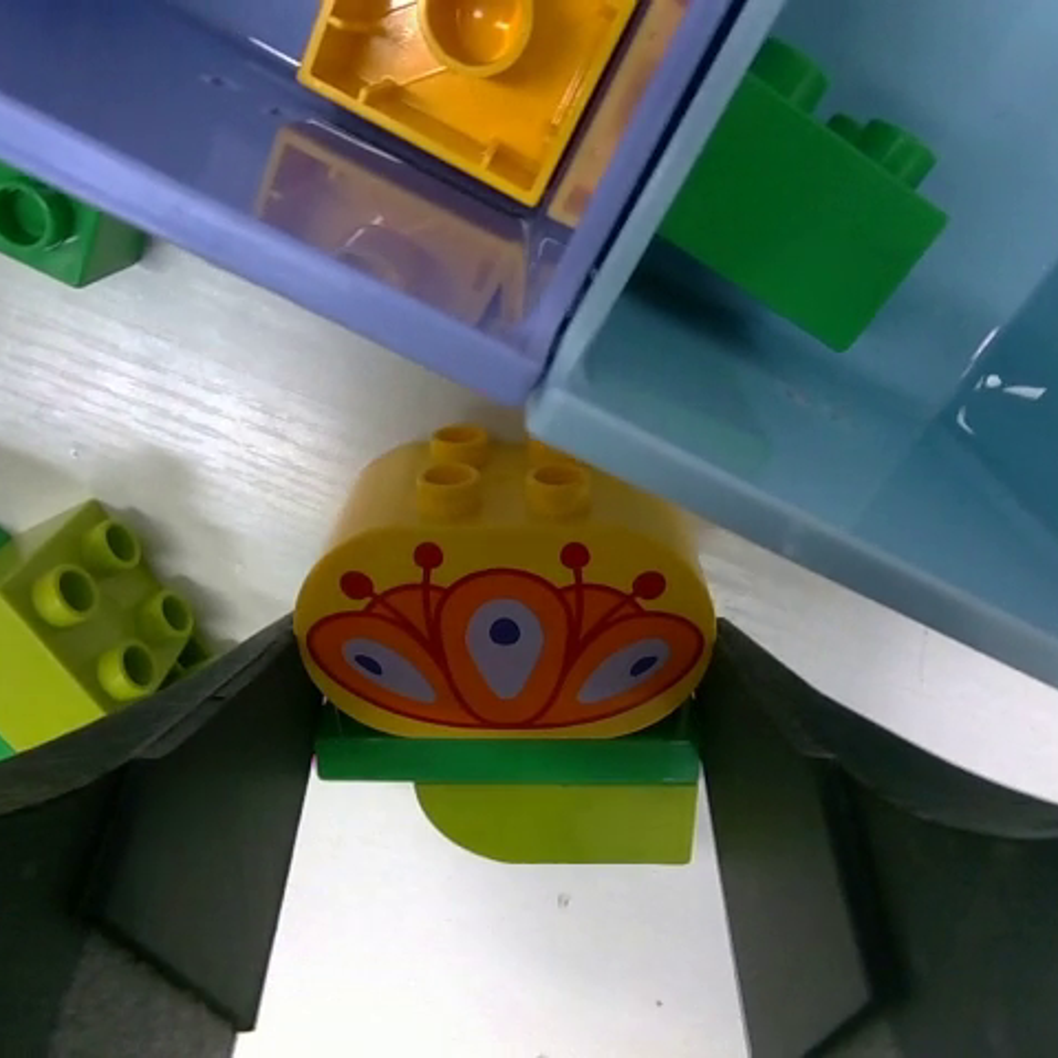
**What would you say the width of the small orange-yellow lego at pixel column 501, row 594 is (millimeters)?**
roughly 56 millimetres

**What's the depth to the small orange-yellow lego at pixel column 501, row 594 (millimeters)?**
roughly 121 millimetres

